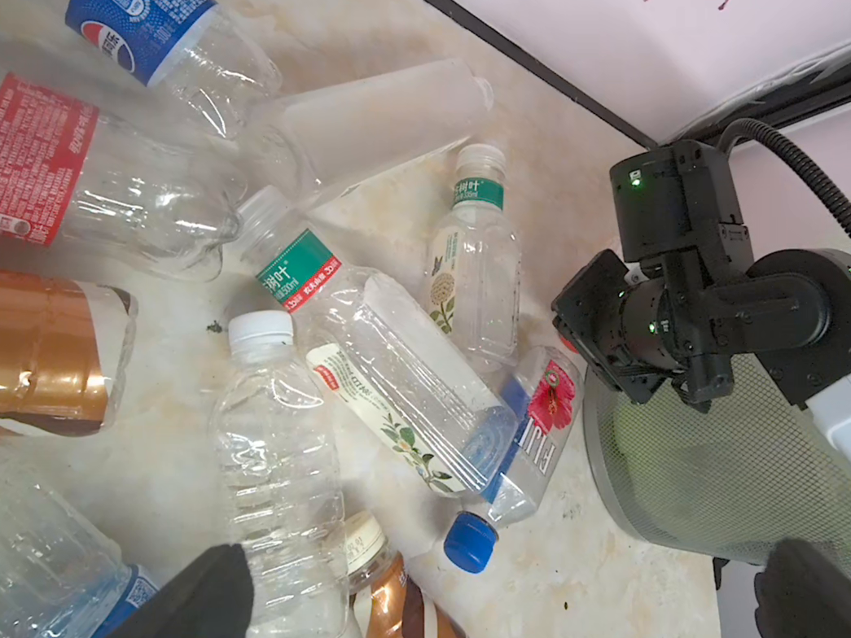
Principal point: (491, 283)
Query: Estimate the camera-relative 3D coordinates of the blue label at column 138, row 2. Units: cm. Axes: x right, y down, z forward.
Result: (-17.0, -11.5, 25.4)
